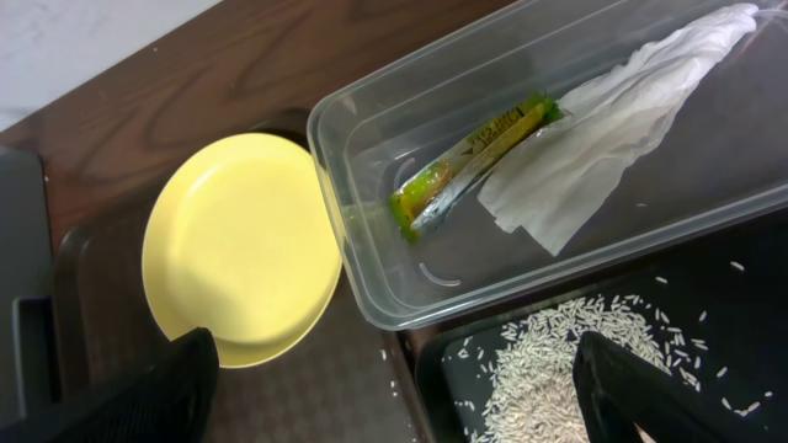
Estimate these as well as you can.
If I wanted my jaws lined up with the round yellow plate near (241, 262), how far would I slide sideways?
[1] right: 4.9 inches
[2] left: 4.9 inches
[2]
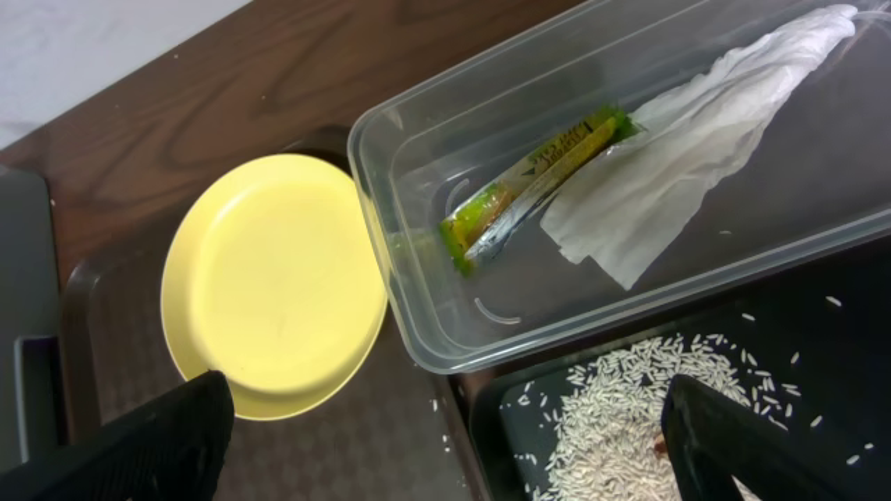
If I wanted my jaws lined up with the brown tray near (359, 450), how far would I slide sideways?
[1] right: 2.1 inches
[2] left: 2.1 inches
[2]
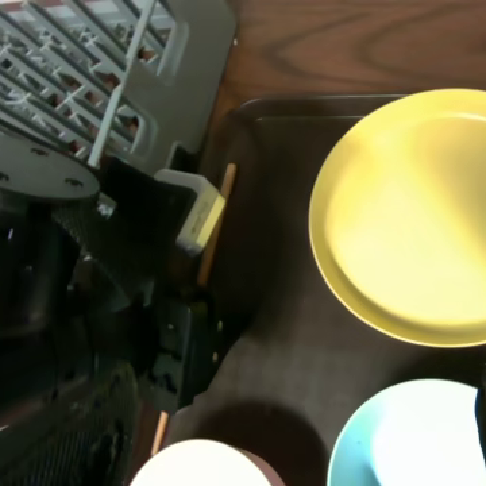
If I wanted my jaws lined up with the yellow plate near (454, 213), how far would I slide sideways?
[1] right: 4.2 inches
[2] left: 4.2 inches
[1]
